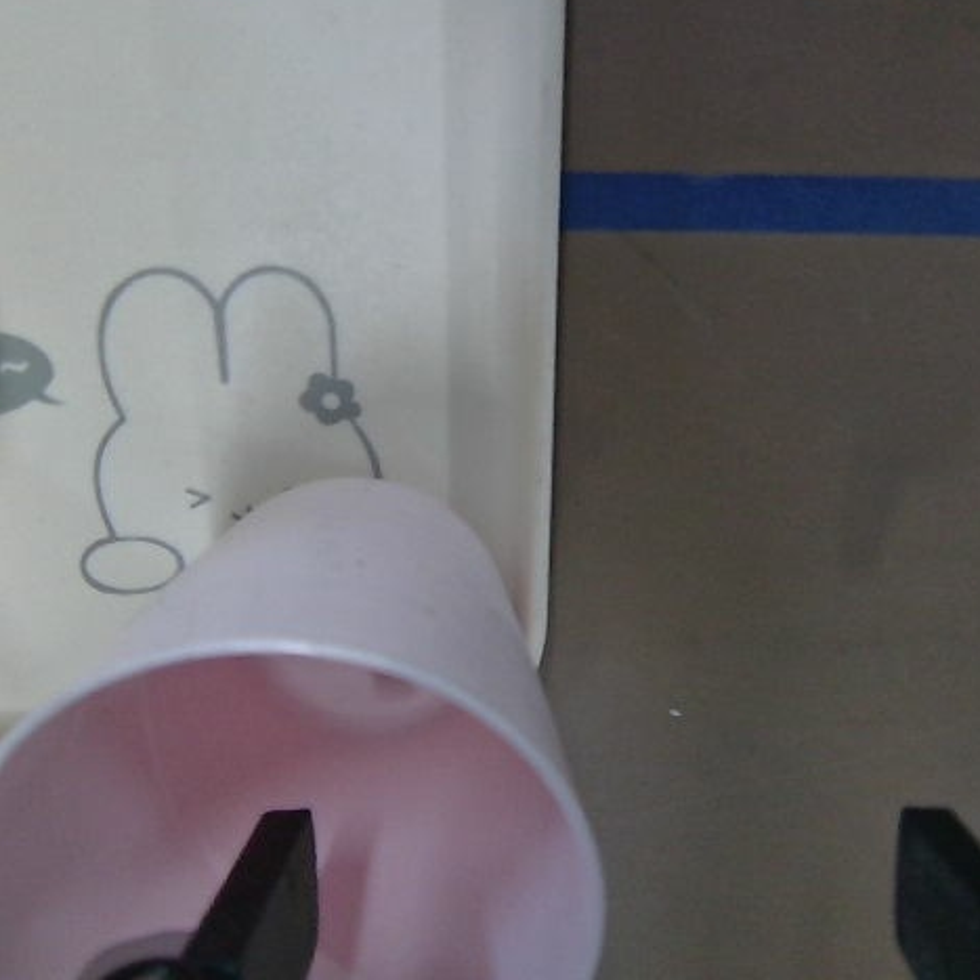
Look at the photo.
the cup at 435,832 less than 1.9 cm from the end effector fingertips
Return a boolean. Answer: false
